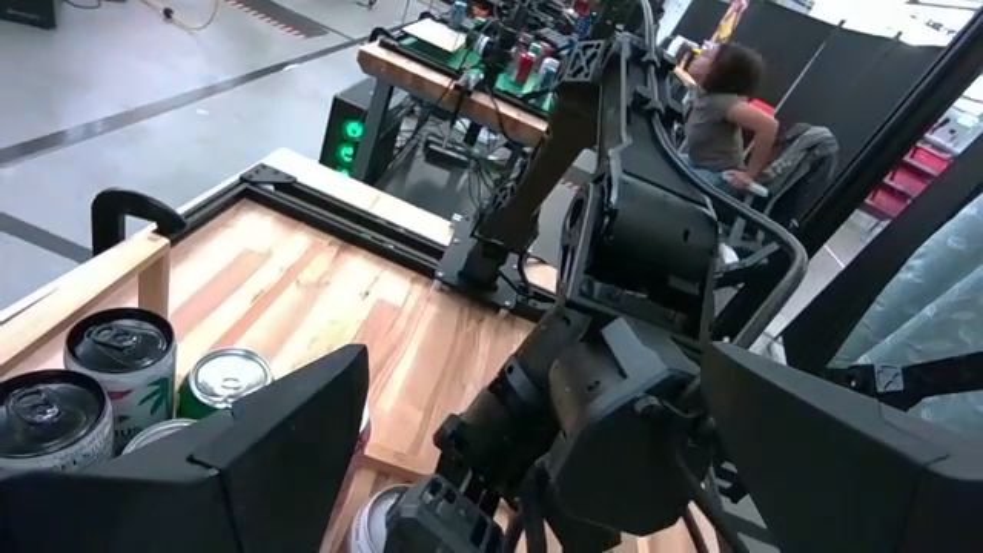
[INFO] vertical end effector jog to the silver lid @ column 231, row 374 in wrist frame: 128 mm down
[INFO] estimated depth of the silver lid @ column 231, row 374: 353 mm
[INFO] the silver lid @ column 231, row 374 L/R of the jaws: Left
